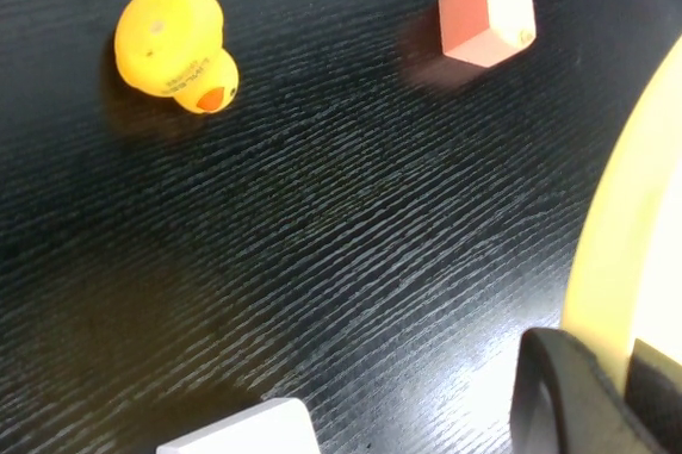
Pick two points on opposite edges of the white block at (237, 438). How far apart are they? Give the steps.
Real span ≈ 5.4 cm
Opposite edges: (178, 438), (315, 438)
Span in pixels = 315 - 178 = 137 px
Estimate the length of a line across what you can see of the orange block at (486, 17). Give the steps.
Real span ≈ 5.6 cm
Opposite edges: (439, 21), (533, 14)
Span in pixels = √((533 - 439)² + (21 - 14)²) = 94 px
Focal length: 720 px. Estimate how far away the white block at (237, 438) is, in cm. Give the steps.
Depth = focal length × real span / span in pixels = 720 × 5.4 / 137 = 28.4 cm
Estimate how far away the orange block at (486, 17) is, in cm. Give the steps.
Depth = focal length × real span / span in pixels = 720 × 5.6 / 94 = 42.9 cm
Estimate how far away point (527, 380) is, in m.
0.107
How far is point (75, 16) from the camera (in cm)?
32.4
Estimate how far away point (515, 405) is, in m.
0.115
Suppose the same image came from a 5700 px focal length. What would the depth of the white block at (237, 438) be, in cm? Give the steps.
Depth = focal length × real span / span in pixels = 5700 × 5.4 / 137 = 224.7 cm
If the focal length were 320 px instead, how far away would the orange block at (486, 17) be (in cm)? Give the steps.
Depth = focal length × real span / span in pixels = 320 × 5.6 / 94 = 19.1 cm
